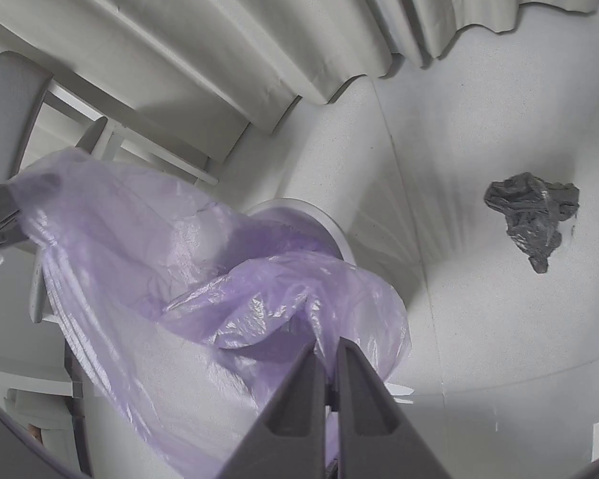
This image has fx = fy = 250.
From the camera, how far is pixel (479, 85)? 37.1cm
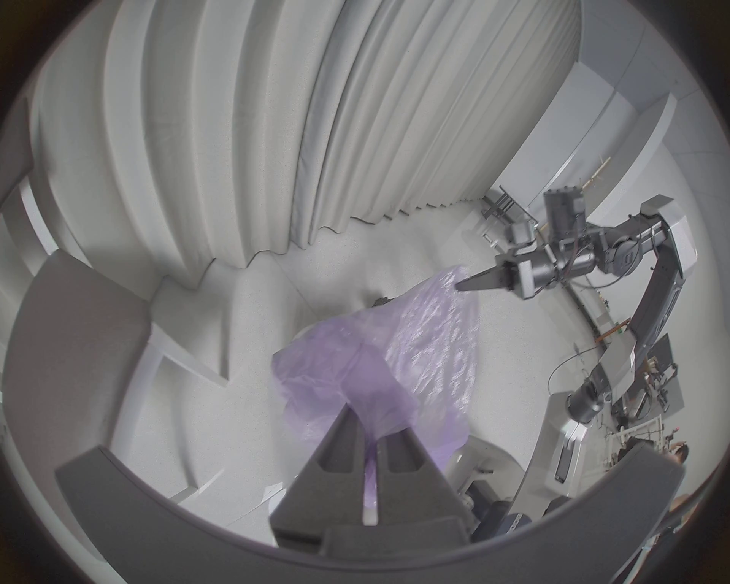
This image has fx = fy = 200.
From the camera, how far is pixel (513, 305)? 123.9cm
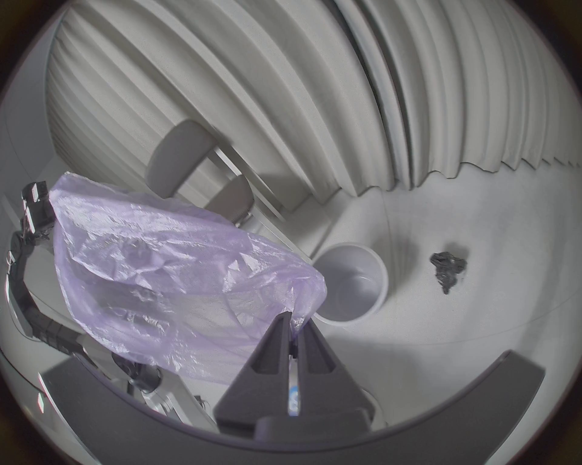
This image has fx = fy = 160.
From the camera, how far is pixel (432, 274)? 43.0cm
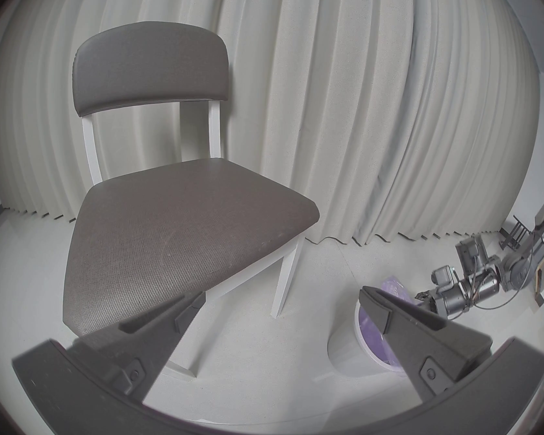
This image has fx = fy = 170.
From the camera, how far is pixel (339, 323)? 52.6cm
